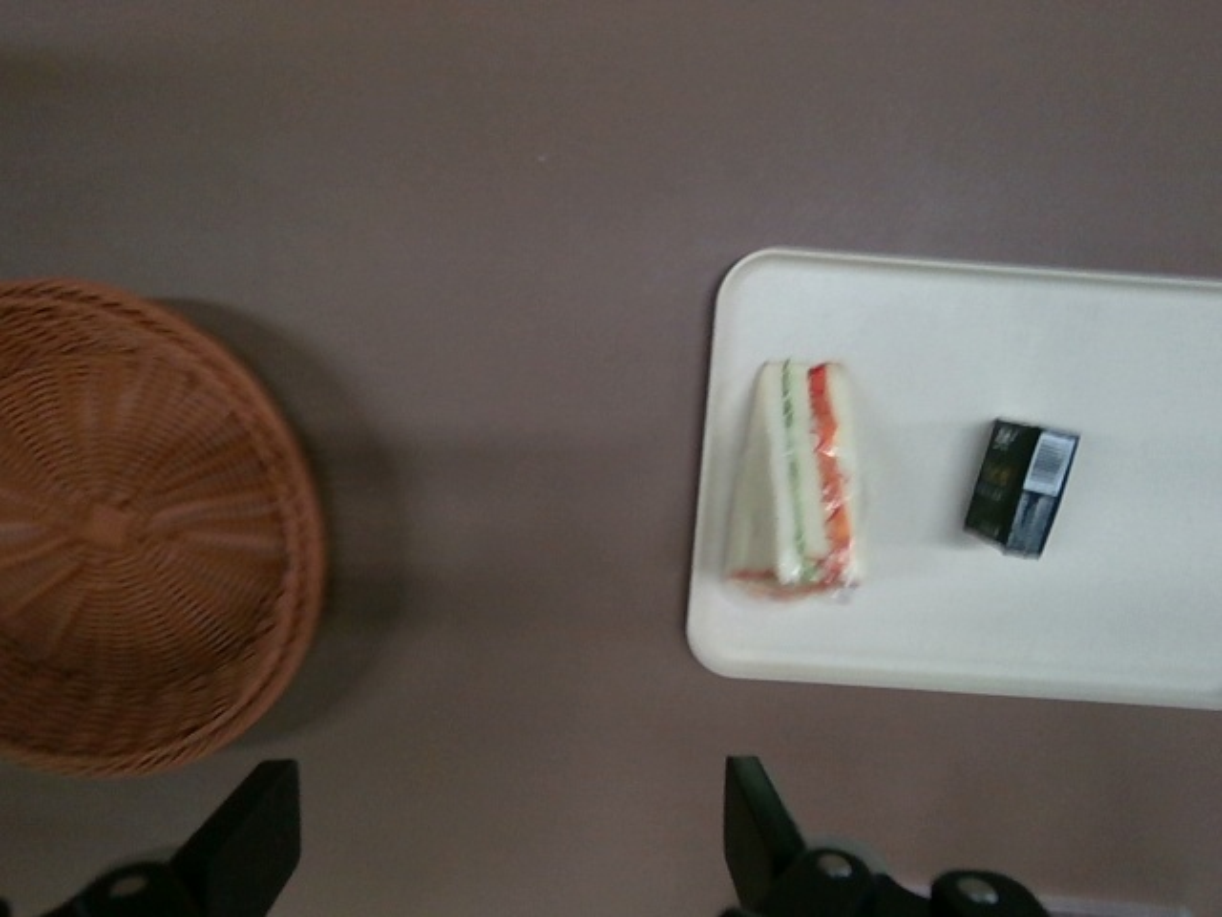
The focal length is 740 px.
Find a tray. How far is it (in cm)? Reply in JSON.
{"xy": [948, 344], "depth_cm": 45.1}
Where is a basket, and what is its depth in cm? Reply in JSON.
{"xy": [163, 558], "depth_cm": 46.5}
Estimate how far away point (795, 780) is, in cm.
49.5
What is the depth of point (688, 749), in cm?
49.3
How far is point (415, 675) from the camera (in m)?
0.487
